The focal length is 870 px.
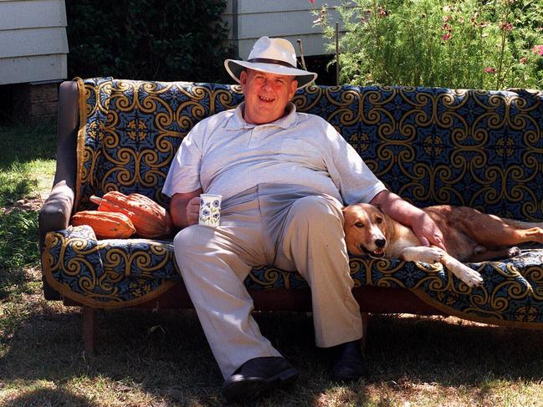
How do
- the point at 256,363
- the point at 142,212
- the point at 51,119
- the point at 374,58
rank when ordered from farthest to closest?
the point at 51,119, the point at 374,58, the point at 142,212, the point at 256,363

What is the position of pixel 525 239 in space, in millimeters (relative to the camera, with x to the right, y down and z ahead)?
(1398, 198, 4793)

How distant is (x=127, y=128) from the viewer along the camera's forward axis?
16.8ft

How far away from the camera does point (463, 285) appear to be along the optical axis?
13.7ft

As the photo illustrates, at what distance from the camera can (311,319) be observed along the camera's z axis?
16.3ft

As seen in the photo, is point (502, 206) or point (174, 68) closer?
point (502, 206)

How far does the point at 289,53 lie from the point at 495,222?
4.87 feet

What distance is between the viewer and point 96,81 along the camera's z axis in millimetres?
5172

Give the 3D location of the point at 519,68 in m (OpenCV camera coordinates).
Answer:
(1.99, -1.08, 6.98)

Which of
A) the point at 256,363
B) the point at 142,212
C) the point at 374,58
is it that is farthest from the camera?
the point at 374,58

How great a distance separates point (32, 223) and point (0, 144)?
7.10 ft

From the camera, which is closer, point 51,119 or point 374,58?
point 374,58

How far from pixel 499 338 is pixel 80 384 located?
225 cm

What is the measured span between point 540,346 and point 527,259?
2.10 ft

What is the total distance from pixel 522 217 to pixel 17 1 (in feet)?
18.2

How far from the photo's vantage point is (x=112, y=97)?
514 cm

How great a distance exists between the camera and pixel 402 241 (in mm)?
4539

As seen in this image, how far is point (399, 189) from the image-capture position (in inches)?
204

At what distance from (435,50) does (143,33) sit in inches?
137

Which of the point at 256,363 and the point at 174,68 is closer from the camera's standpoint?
the point at 256,363

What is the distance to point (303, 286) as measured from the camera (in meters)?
4.21

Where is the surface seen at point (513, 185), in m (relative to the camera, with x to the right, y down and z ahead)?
(1.43, -0.11, 5.17)

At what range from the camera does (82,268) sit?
4199 millimetres
